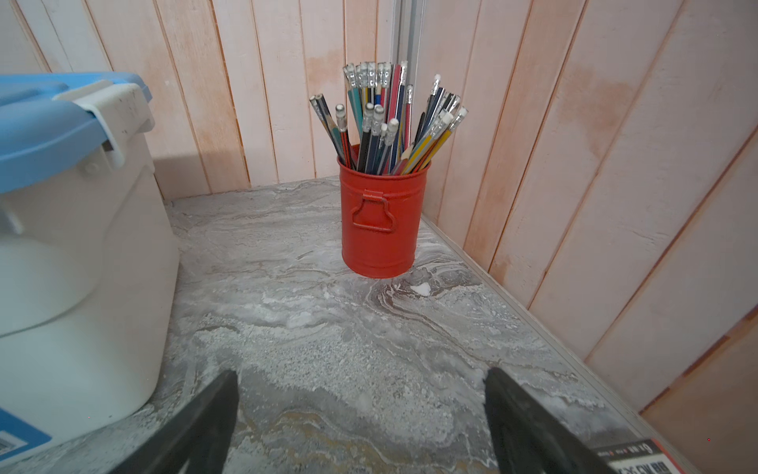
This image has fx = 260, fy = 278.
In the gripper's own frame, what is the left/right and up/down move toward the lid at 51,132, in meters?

Shift 0.123 meters left and 0.073 meters up.

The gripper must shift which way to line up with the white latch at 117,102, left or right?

Left for the white latch at 117,102.

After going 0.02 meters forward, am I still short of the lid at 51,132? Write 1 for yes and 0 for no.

1

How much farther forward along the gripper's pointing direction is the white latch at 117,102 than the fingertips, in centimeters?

11.5 centimeters more.

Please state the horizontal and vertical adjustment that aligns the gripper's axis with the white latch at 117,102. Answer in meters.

You'd move 0.144 meters left and 0.081 meters up.

